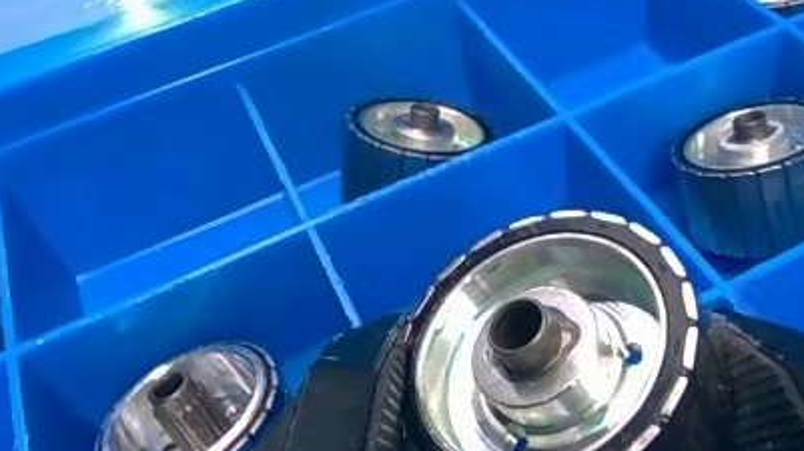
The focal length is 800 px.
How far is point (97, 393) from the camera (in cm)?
14.4
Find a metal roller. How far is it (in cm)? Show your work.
Position in the image: (560, 377)
Edge pixels: (407, 375), (719, 392)
Size in pixels = sqrt((719 - 407)**2 + (392 - 375)**2) = 312 px
True size ~ 3.5 cm
Depth = focal length * true size / size in pixels = 800 * 3.5 / 312 = 9.0 cm
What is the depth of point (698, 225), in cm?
16.2
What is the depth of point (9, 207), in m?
0.16
